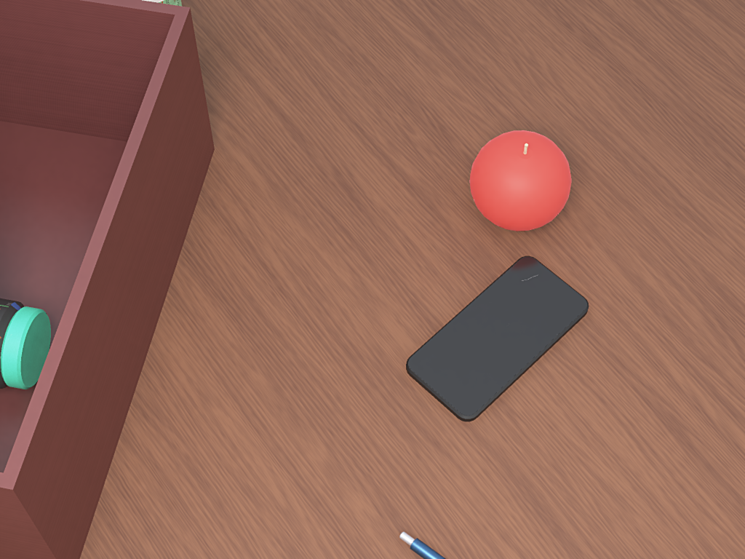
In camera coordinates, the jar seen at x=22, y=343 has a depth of 92 cm.
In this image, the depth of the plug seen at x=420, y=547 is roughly 89 cm.
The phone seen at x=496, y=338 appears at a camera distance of 98 cm.
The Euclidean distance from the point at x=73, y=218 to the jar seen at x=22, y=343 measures 16 cm.
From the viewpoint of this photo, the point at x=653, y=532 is 91 cm away.
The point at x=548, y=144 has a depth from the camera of 100 cm.
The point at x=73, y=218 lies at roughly 104 cm from the camera.
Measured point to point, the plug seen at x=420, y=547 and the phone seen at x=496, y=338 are 18 cm apart.
